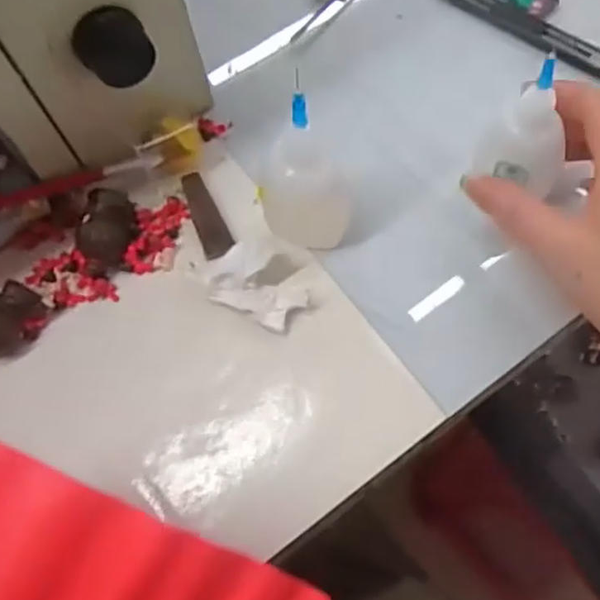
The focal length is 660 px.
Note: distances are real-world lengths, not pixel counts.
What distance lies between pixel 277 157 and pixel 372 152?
93 mm

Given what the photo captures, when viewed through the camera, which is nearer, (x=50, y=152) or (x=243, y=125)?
(x=50, y=152)

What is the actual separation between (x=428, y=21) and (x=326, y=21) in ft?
0.21

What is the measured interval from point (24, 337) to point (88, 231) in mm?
61

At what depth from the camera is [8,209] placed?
0.36m

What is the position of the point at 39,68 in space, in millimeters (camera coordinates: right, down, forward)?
(-112, -101, 310)

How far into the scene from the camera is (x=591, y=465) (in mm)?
595

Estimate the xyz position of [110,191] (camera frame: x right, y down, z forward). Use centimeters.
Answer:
(-9.6, -5.5, 35.7)

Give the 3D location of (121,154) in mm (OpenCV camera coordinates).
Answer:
(-96, -79, 379)

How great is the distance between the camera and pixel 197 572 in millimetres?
236

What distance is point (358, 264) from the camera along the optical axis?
1.153 feet

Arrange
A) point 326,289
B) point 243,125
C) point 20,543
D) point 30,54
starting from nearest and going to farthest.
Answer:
point 20,543
point 30,54
point 326,289
point 243,125

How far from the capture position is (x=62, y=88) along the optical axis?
1.065ft

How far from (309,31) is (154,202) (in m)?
0.14

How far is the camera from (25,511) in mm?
215

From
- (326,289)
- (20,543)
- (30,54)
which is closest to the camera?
(20,543)

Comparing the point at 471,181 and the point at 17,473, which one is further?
the point at 471,181

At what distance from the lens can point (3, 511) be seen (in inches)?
8.45

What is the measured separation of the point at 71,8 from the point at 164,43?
50 millimetres

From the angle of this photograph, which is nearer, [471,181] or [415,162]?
[471,181]

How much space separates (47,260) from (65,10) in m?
0.12

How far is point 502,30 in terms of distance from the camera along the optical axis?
0.40 meters

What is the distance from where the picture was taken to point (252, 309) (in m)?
0.34
